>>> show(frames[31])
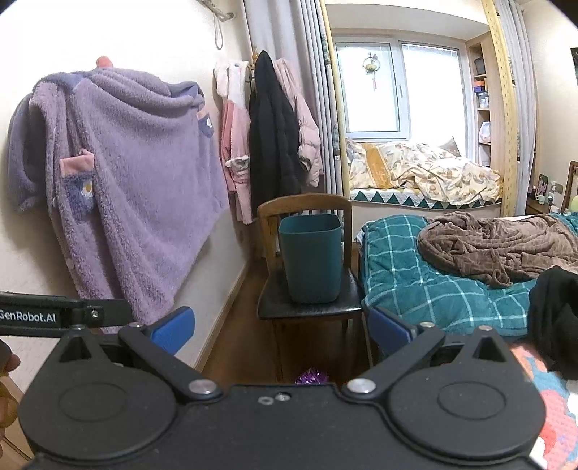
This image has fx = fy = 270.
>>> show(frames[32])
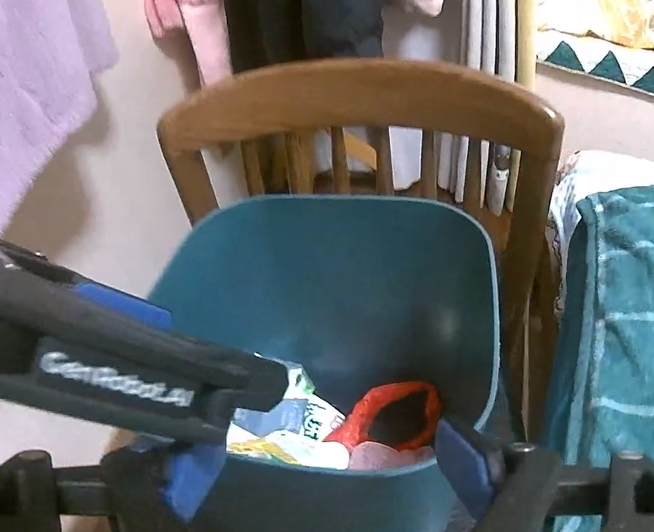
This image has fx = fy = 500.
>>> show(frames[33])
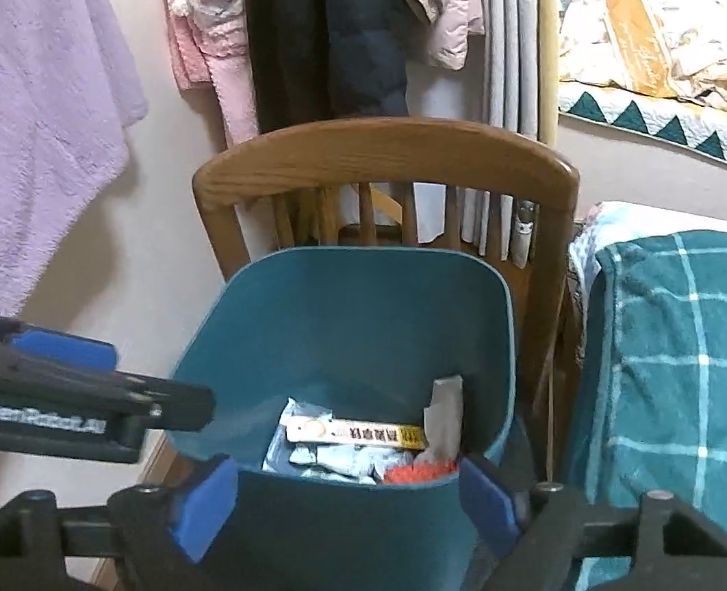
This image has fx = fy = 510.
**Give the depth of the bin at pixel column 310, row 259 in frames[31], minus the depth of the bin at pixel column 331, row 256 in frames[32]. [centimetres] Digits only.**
49.8

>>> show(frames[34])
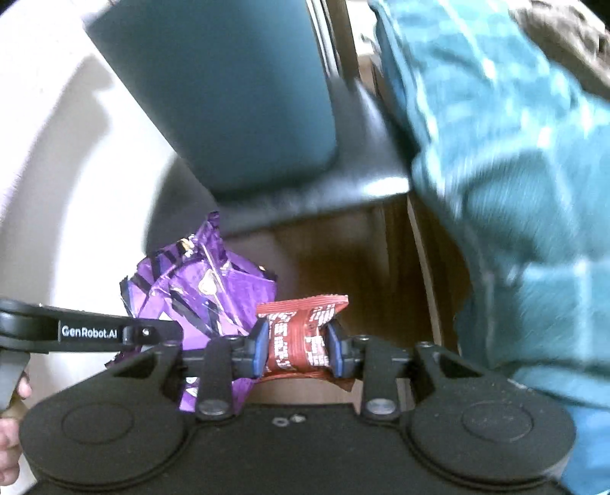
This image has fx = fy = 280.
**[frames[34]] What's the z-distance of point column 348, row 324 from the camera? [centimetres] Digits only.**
71.4

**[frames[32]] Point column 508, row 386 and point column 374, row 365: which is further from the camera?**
point column 508, row 386

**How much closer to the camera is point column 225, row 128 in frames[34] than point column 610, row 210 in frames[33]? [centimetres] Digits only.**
60.2

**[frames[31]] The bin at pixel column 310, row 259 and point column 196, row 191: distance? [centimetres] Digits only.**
58.4

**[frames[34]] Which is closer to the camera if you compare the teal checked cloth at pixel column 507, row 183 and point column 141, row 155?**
teal checked cloth at pixel column 507, row 183

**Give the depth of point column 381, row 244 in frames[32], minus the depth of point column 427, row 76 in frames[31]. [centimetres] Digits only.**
-176.5

